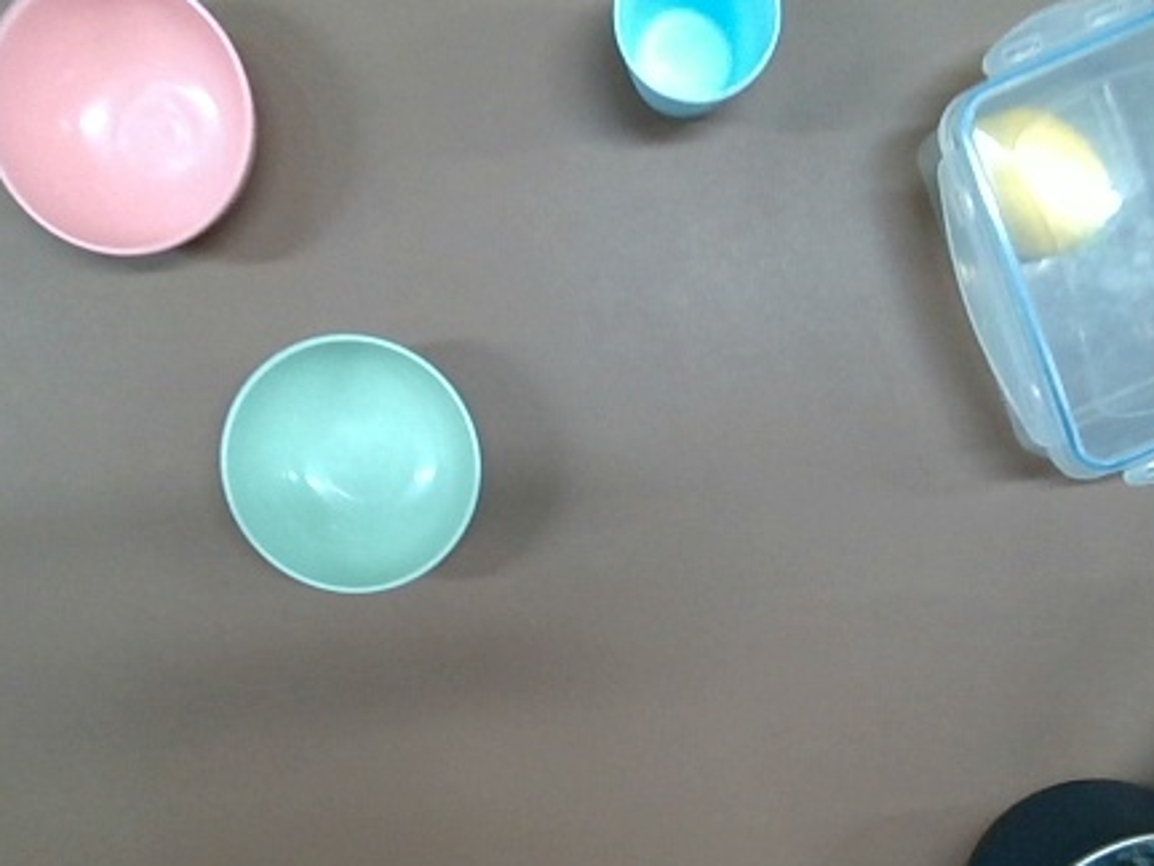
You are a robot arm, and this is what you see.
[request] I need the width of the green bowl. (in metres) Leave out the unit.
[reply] 0.137
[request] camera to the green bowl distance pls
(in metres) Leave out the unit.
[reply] 0.584
